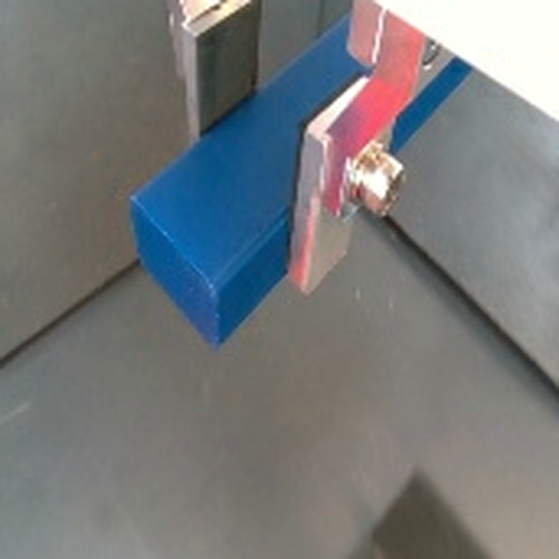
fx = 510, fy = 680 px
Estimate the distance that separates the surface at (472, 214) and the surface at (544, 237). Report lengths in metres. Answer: 0.046
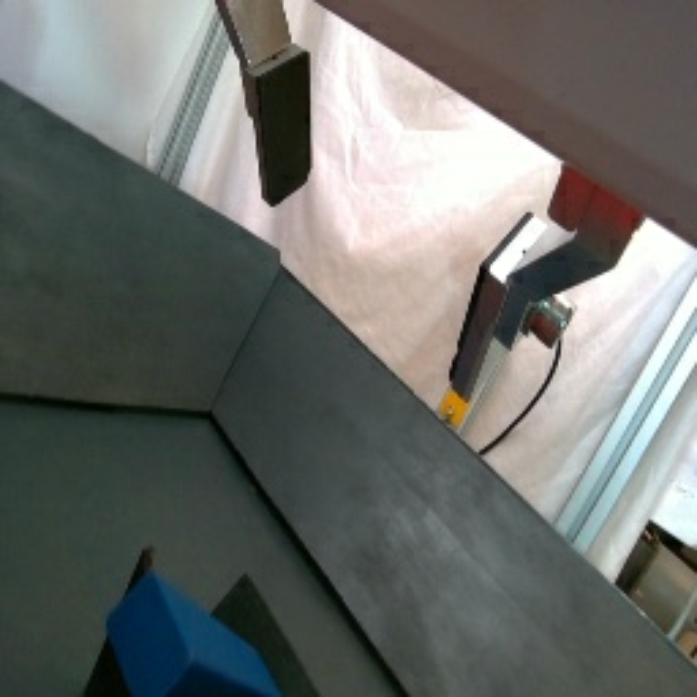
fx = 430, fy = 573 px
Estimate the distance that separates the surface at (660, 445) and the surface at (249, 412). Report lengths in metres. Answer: 0.470
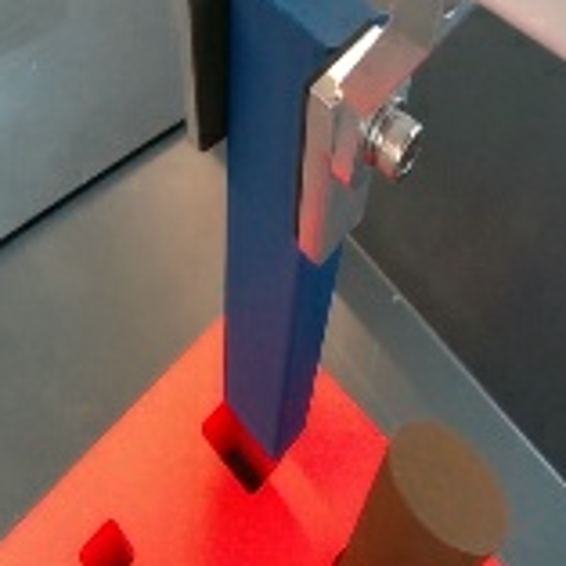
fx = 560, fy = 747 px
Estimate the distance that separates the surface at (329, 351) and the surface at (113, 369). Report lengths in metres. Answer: 0.131
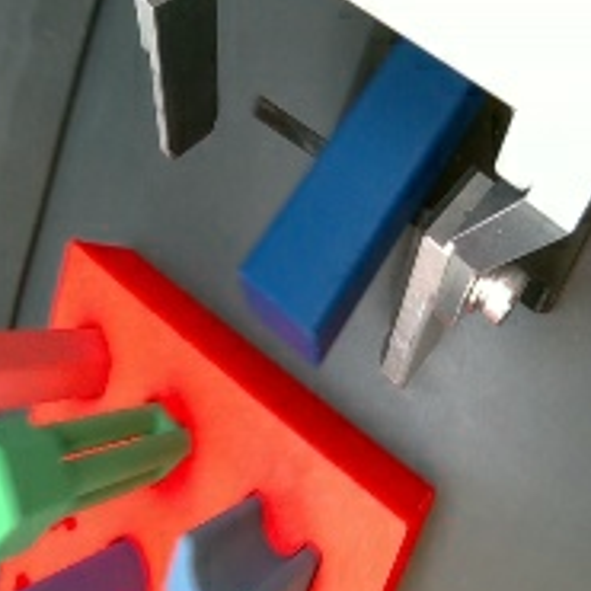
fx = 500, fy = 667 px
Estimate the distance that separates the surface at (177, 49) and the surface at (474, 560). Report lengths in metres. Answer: 0.210
